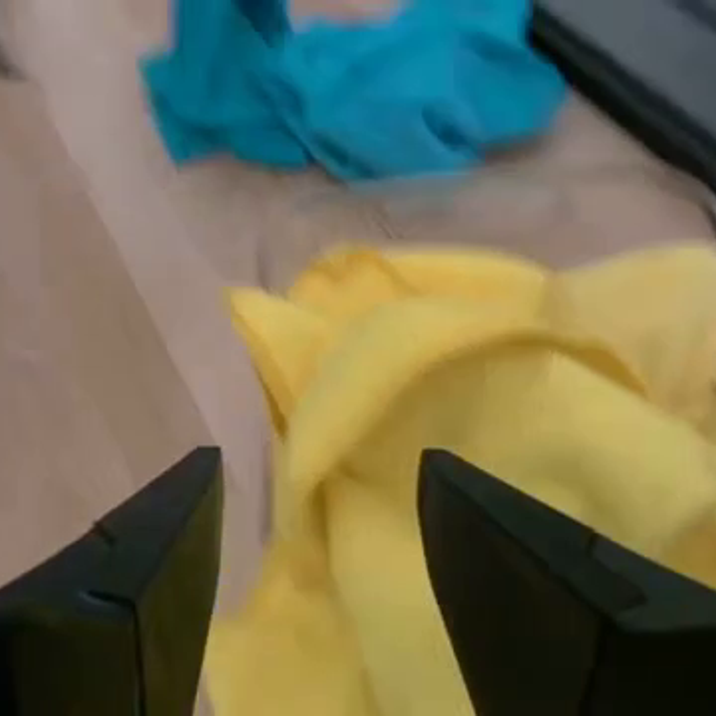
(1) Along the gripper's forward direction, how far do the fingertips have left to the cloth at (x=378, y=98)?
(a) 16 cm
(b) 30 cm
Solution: b
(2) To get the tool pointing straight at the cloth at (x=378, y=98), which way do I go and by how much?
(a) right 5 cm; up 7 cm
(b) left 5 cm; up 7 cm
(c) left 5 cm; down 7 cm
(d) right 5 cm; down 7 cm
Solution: a
